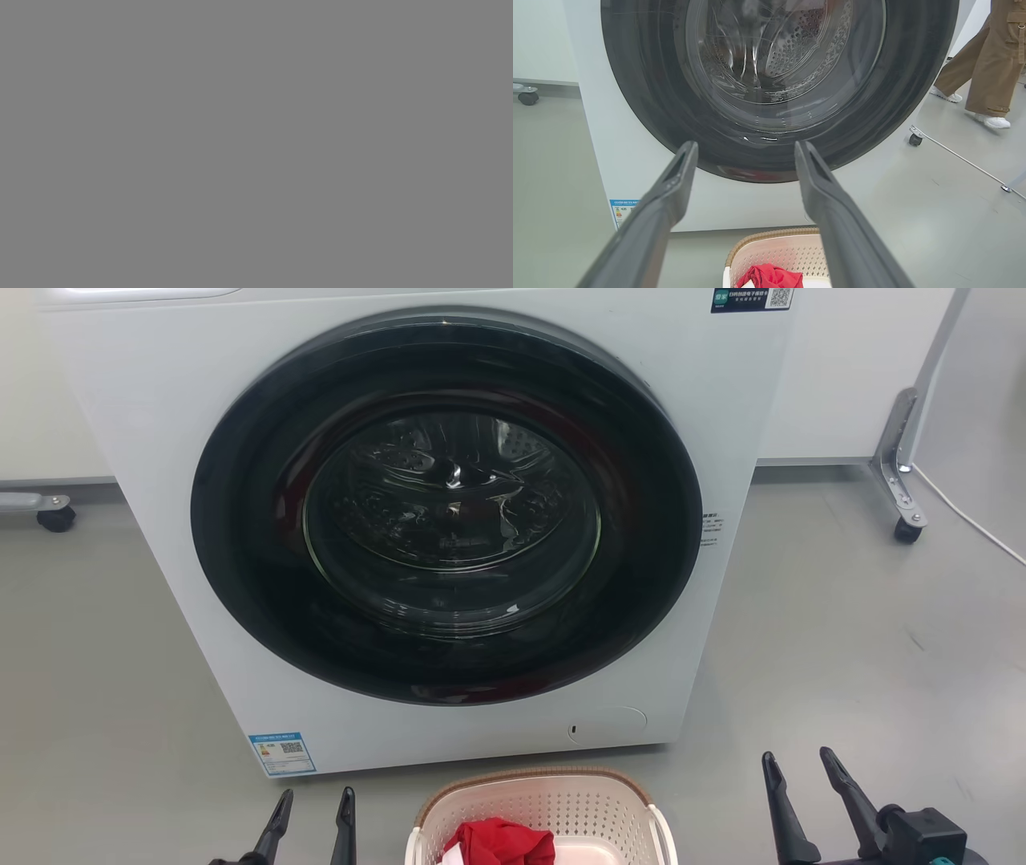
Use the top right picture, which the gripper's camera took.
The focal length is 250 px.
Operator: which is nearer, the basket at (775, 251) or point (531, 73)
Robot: The basket at (775, 251), it seems.
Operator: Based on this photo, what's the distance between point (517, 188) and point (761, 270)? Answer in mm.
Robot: Roughly 638 millimetres.
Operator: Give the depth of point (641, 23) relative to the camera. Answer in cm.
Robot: The camera is 28.1 centimetres from point (641, 23).
